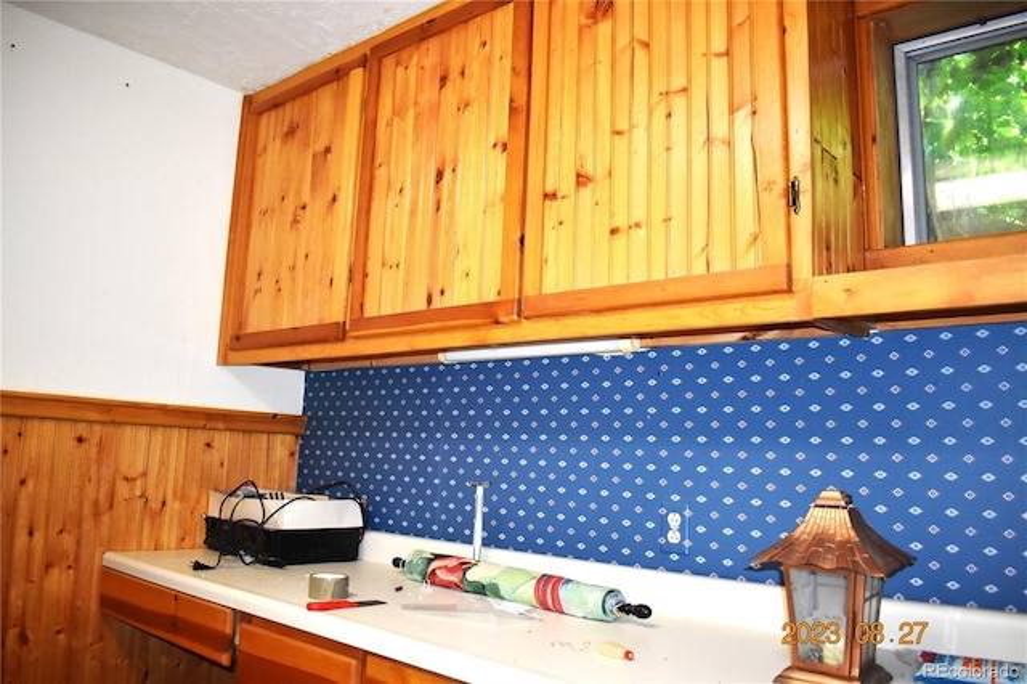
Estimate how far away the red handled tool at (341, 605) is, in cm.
170.8
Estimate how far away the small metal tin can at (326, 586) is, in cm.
177.4
